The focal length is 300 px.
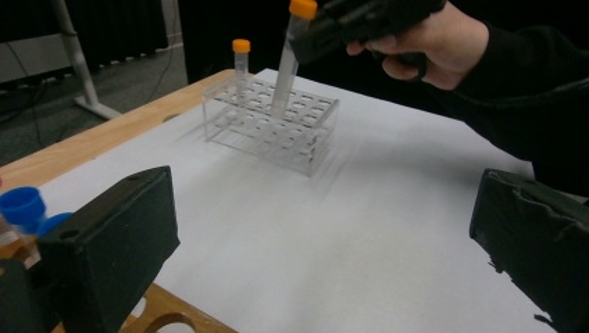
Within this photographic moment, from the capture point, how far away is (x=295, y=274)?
0.857 feet

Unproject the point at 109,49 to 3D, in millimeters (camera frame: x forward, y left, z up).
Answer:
(2089, 1296, 824)

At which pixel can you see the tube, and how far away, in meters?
(288, 58), 0.262 meters

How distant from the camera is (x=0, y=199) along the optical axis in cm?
13.9

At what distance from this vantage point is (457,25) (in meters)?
0.258

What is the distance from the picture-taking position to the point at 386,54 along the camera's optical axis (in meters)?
0.297

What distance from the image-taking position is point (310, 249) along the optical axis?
0.284m

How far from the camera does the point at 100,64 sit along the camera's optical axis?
6.830ft

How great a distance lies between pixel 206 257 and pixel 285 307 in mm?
83

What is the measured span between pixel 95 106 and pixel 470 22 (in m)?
1.828

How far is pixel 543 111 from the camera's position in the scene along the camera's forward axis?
0.301 metres

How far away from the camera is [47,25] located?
1.721 metres

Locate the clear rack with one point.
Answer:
(270, 125)

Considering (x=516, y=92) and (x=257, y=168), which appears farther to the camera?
(x=257, y=168)

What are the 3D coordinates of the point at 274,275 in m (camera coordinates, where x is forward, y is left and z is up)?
(0.258, 0.017, -0.093)

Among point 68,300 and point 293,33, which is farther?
point 293,33

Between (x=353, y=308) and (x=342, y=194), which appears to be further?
(x=342, y=194)

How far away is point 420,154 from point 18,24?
7.084 feet

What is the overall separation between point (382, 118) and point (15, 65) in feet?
5.354
